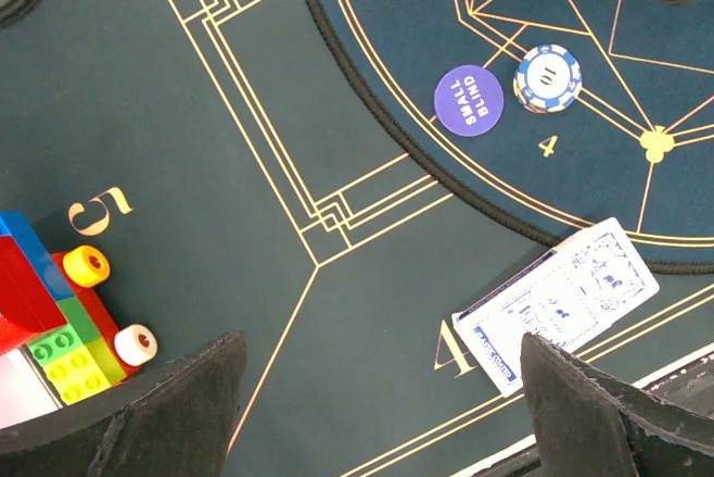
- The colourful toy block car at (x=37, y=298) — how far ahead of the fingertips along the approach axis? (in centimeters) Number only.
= 9.1
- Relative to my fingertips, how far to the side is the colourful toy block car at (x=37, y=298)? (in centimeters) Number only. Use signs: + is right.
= -21.6
